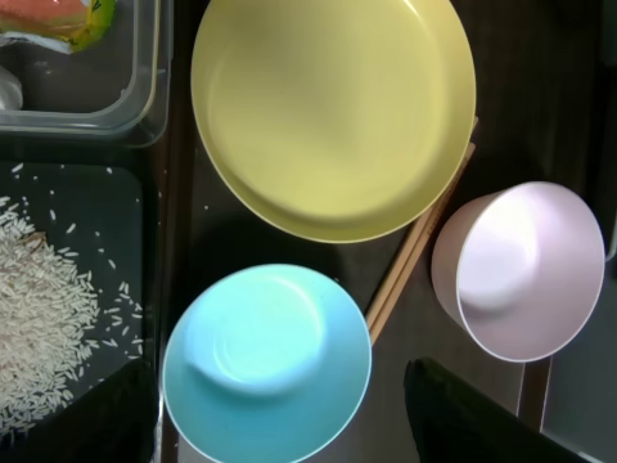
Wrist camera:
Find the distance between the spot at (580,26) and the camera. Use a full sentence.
From where the picture was taken, the spot at (580,26) is about 33.0 centimetres away.
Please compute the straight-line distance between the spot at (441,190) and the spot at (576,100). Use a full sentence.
The 3D distance between the spot at (441,190) and the spot at (576,100) comes to 15.1 centimetres.
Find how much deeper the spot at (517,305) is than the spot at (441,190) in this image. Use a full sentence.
In this image, the spot at (517,305) is behind the spot at (441,190) by roughly 4.4 centimetres.
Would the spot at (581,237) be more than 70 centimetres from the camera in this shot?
No
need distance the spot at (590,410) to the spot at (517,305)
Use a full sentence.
The estimated distance from the spot at (517,305) to the spot at (590,410) is 9.7 centimetres.
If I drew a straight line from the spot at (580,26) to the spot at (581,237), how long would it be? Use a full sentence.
The segment joining the spot at (580,26) and the spot at (581,237) has a length of 16.3 centimetres.
